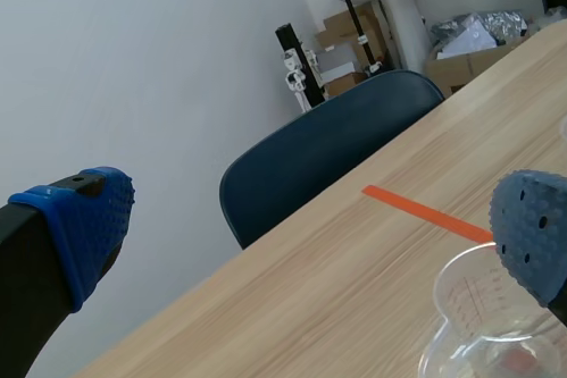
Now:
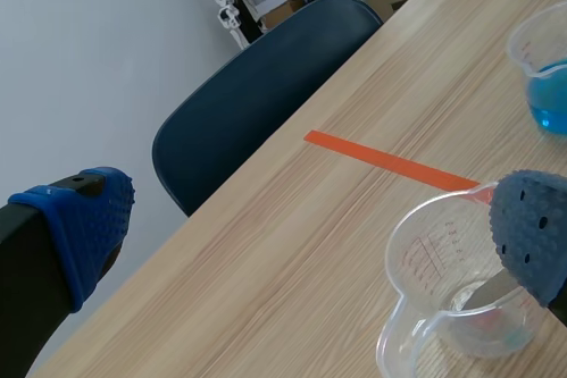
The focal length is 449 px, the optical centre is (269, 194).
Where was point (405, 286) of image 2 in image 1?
[449, 315]
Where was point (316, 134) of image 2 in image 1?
[373, 188]
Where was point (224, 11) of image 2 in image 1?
[292, 75]
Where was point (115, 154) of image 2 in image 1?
[175, 189]
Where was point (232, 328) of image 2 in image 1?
[278, 348]
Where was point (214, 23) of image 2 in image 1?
[280, 85]
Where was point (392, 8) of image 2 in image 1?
[451, 90]
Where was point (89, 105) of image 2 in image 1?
[160, 141]
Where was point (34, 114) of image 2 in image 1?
[113, 142]
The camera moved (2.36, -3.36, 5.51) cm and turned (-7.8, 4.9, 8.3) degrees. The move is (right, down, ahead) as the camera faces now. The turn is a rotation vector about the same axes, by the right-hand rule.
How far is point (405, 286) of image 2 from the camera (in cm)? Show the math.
Match in image 1: (449, 315)
Lens distortion: small
Corrected for the turn = (449, 315) rotated by (7.8, -4.9, -8.3) degrees = (413, 226)
Shift in y = 226 − 286 = -60 px
Pixels from centre = 226 − 194 = 32 px
Depth = (focal length × move down − pixels from centre × move ahead) ÷ shift = (449 × (-3.36) − 32 × 5.51) ÷ (-60) = (-1508.64 − 176.32) ÷ (-60) = -1684.96 ÷ (-60) = 28.1 cm
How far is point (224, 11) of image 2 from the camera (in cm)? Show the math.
Match in image 1: (292, 75)
Lens distortion: small
Corrected for the turn = (292, 75) rotated by (7.8, -4.9, -8.3) degrees = (231, 7)
Shift in x = 231 − 224 = 7 px, too small to triangulate
Depth ≈ 178.4 cm
